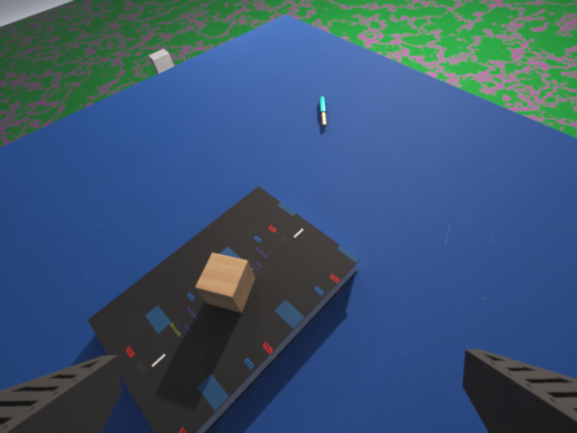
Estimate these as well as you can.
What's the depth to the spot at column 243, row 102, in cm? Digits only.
55.6
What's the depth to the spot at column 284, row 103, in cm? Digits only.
54.0
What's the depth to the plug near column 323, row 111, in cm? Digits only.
50.1
